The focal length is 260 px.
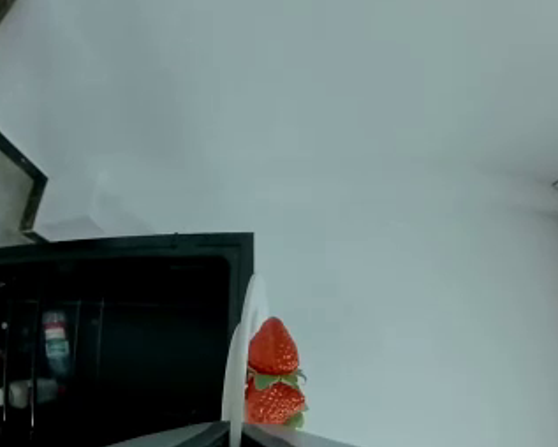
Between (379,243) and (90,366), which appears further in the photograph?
(379,243)

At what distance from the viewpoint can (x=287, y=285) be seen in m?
0.746

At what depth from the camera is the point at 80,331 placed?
0.444 m

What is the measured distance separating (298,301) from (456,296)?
1.655ft

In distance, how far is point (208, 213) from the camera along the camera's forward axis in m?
0.831

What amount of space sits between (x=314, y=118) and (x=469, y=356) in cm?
83.4

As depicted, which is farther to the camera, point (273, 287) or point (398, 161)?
point (398, 161)

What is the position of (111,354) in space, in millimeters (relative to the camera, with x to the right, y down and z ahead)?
(-344, 260, 429)

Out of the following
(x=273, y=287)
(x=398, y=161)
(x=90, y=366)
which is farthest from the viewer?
(x=398, y=161)

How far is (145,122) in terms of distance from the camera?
74.7 cm

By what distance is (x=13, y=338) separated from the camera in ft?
1.344

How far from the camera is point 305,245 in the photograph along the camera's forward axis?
79.4cm

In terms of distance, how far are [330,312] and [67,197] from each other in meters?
1.053

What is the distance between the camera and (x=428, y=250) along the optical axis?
80.6 centimetres

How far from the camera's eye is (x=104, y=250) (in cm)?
30.2

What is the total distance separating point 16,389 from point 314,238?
84.5 centimetres

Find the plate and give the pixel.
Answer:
[238,356]

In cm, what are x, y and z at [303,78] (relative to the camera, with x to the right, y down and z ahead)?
(6.7, -35.9, 65.6)
